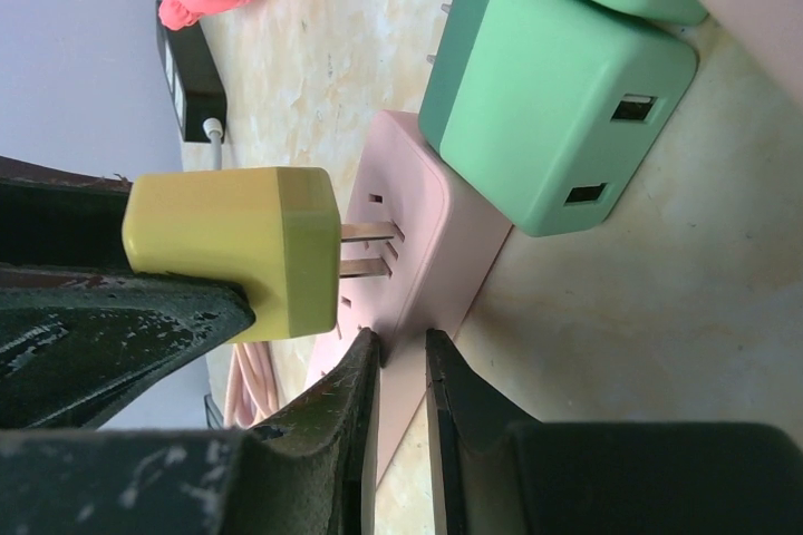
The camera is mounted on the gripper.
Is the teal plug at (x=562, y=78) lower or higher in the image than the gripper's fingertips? higher
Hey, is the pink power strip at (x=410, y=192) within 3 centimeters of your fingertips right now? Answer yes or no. no
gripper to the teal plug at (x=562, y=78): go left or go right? right
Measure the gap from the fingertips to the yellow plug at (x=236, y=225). roughly 6.7 centimeters
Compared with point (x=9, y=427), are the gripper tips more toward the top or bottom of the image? top
